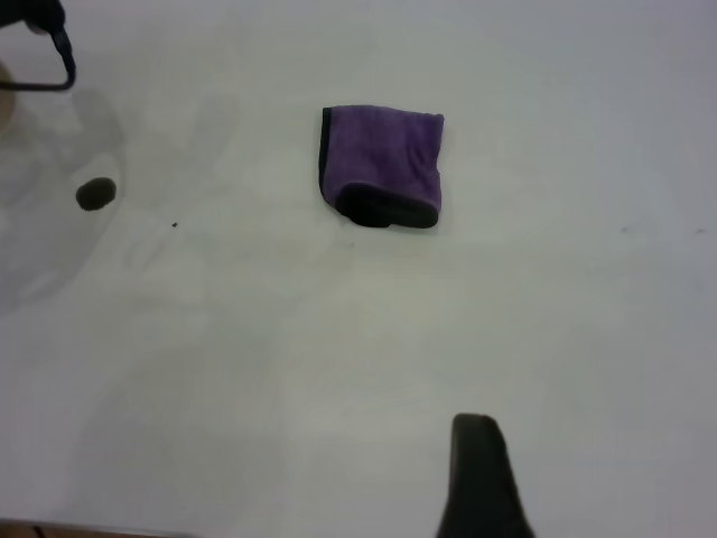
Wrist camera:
The camera's distance to the spot at pixel 439,461 comes out to 18.4 inches.
Judging by eye, the spot at pixel 310,113 is 25.1 inches from the camera.
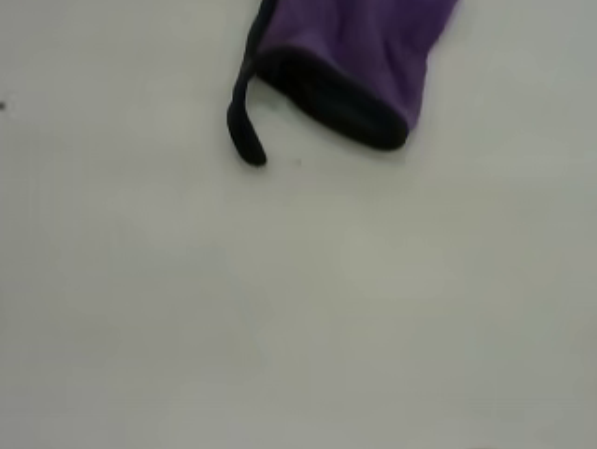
The camera's distance to the spot at pixel 549,226 comes out to 21.4 inches.
Judging by eye, the spot at pixel 281,416 is 19.4 inches from the camera.
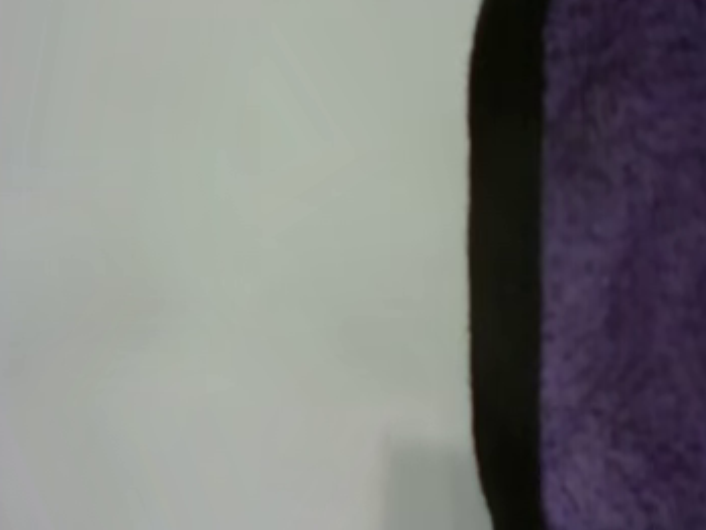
The camera's distance to the spot at pixel 688,122 comes out to 4.6 inches.
Judging by eye, the spot at pixel 298,350 is 7.8 inches from the camera.
